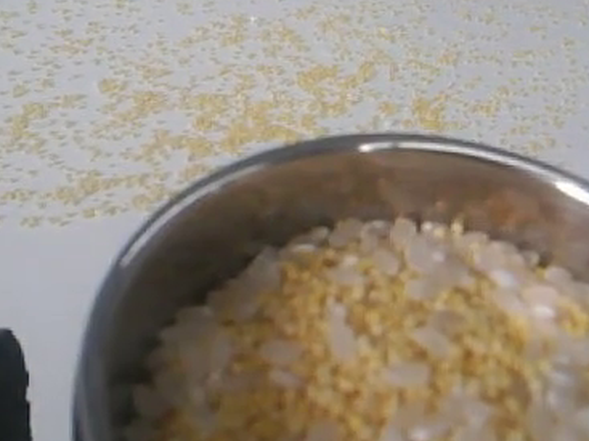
Can you tell how far the grains seen at (418, 416) is from the camera?
1) 7.8 centimeters
2) 2.7 centimeters
3) 5.5 centimeters
4) 3.9 centimeters
1
Can you tell how far the spot at pixel (528, 90) is from the camera?
1) 51.5 centimeters
2) 26.0 centimeters
2
Can you tell how far the spot at pixel (410, 207) is from the camera?
1) 6.6 centimeters
2) 10.5 centimeters
2
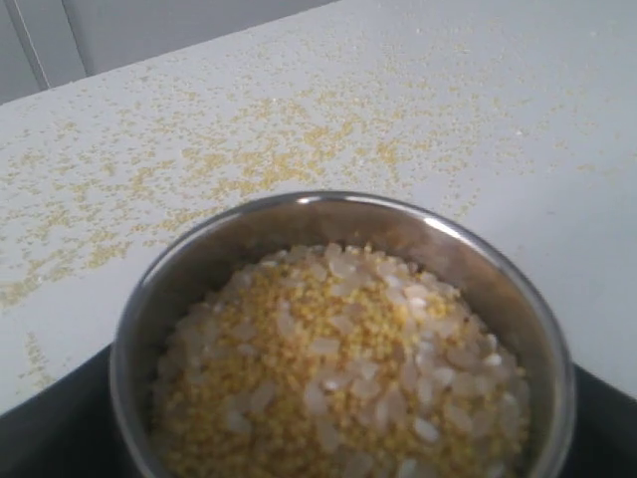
Can you tell how far the grains seen at (338, 369) is from the camera?
1) 5.2 centimeters
2) 14.4 centimeters
3) 8.7 centimeters
3
Can you tell how far the spot at pixel (354, 313) is from the camera?
1) 2.6 centimeters
2) 4.9 centimeters
3) 9.3 centimeters
4) 17.7 centimeters
3
Can you tell how far the spot at pixel (434, 49) is from the camera?
1) 33.9 centimeters
2) 10.1 centimeters
3) 62.1 centimeters
4) 18.5 centimeters
1
